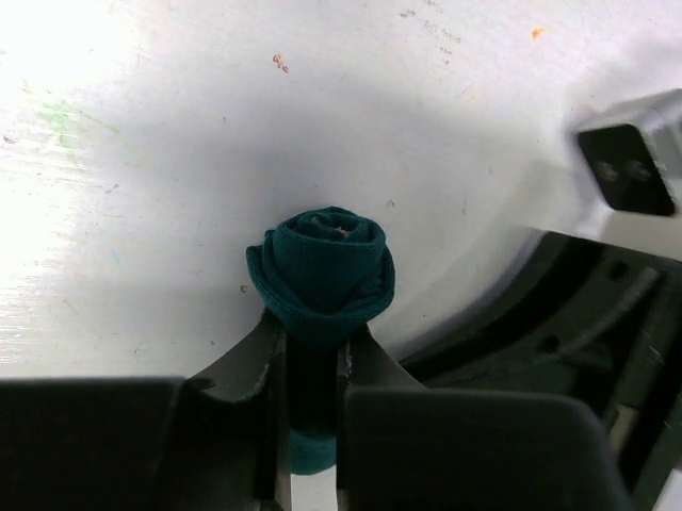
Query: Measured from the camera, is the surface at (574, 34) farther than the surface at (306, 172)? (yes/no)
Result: yes
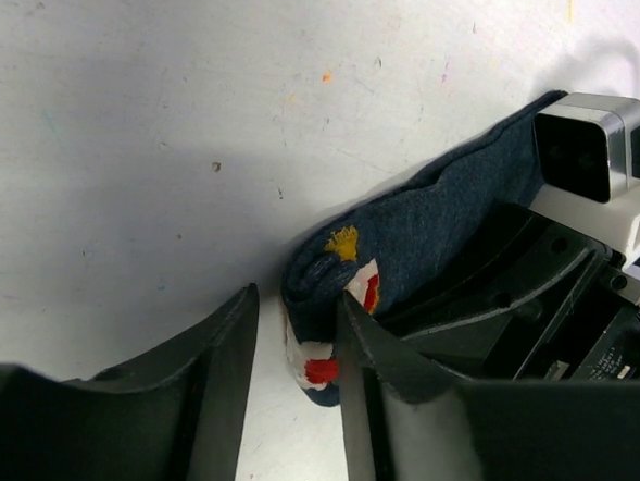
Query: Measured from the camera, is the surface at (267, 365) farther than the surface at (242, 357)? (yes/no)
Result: yes
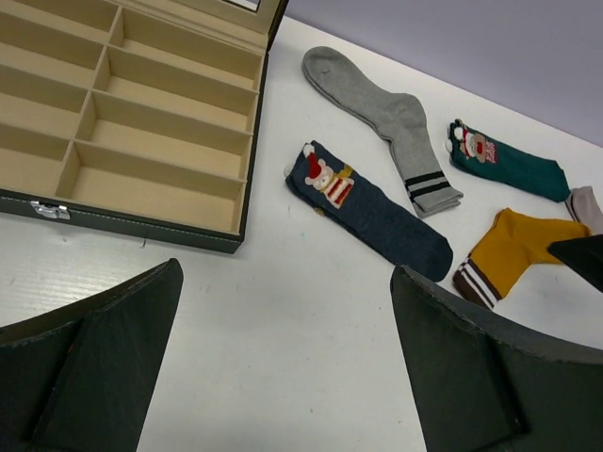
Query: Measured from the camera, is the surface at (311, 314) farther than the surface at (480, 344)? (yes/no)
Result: yes
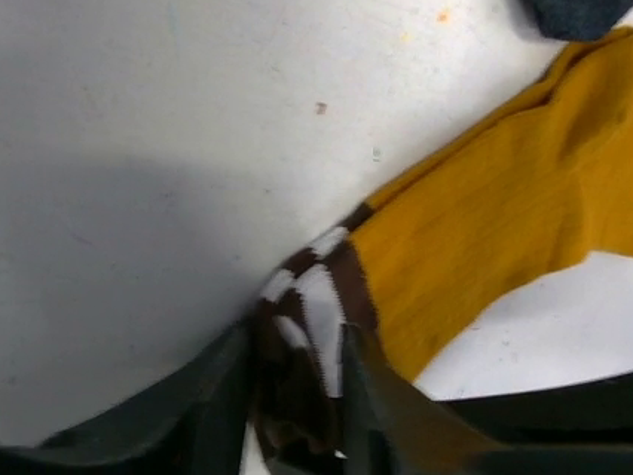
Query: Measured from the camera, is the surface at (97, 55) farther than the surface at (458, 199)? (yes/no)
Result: no
